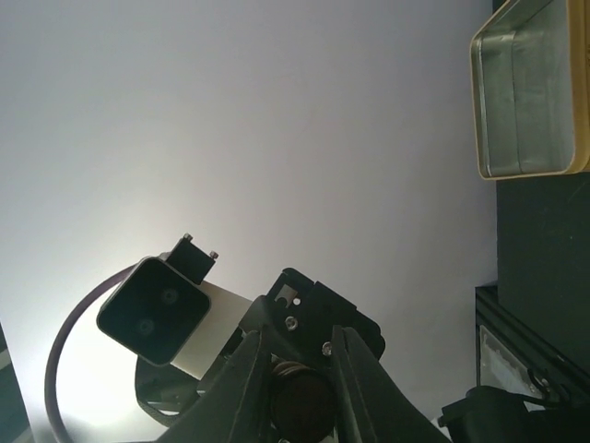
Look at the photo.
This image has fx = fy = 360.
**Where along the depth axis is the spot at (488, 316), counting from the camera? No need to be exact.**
606 millimetres

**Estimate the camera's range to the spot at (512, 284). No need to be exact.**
529 millimetres

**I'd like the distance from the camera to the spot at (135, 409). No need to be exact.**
750 millimetres

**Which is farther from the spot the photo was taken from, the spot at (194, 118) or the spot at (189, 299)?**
The spot at (194, 118)

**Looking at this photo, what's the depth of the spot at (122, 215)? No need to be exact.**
675 millimetres

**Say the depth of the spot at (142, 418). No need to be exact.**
753 millimetres

